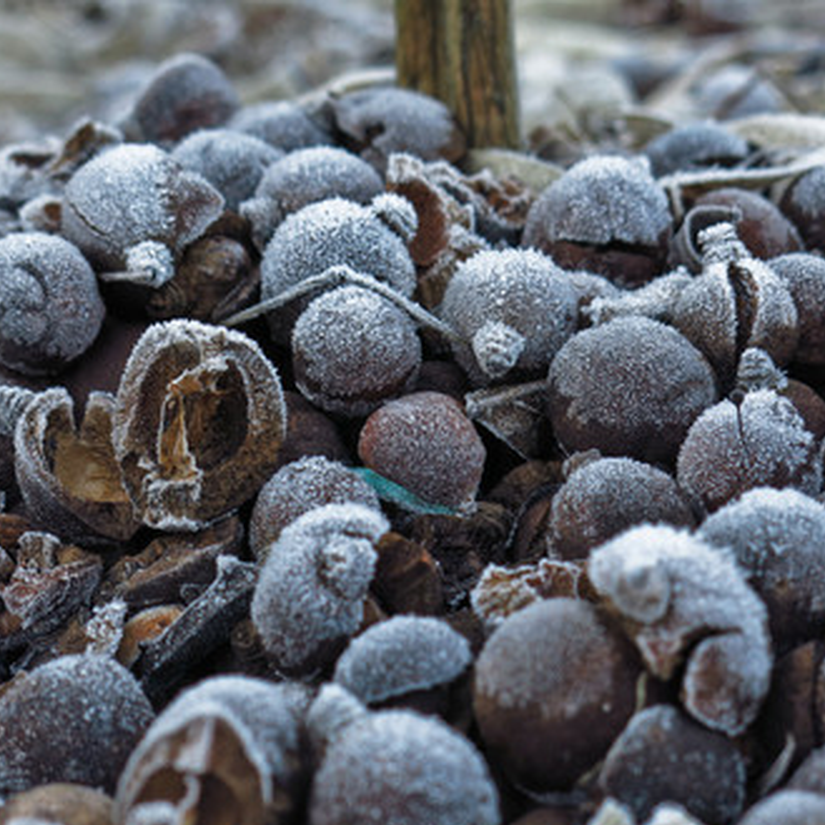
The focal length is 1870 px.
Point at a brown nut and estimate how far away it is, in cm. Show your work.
Pixel: (196, 425)
Endpoints: (179, 527), (209, 327)
Apparent size = √((209 − 179)² + (527 − 327)²) = 202 px
Real size ≈ 3.5 cm
Depth = focal length × real size ÷ apparent size = 1870 × 3.5 ÷ 202 = 32.4 cm
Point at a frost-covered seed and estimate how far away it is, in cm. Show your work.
Pixel: (552, 693)
Endpoints: (527, 786), (578, 600)
Apparent size = √((578 − 527)² + (786 − 600)²) = 193 px
Real size ≈ 2.8 cm
Depth = focal length × real size ÷ apparent size = 1870 × 2.8 ÷ 193 = 27.1 cm
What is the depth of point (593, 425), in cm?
32.7
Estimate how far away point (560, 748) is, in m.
0.272
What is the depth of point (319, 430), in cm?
33.8
